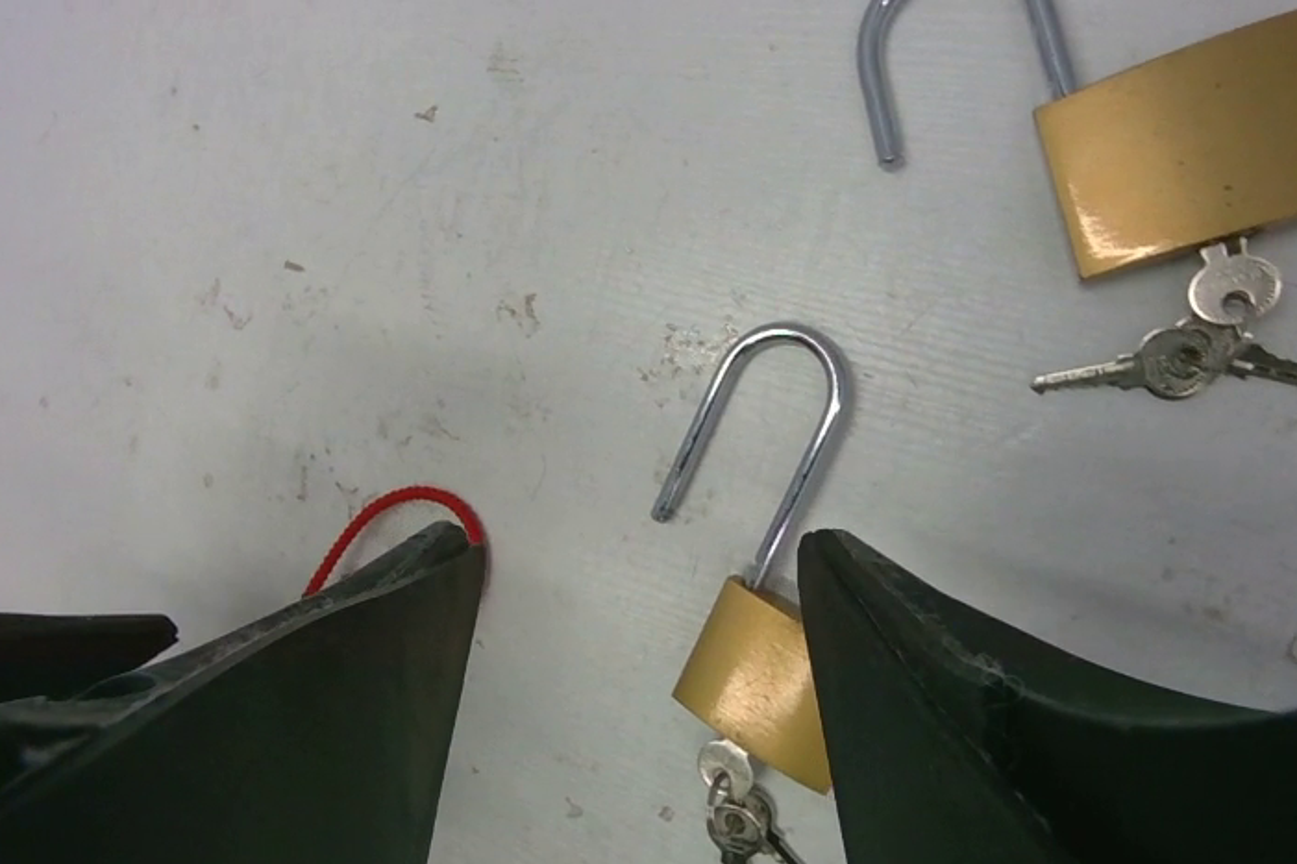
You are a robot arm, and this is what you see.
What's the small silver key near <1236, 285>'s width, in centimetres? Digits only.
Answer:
2.1
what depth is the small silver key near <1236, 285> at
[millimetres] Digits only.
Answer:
205
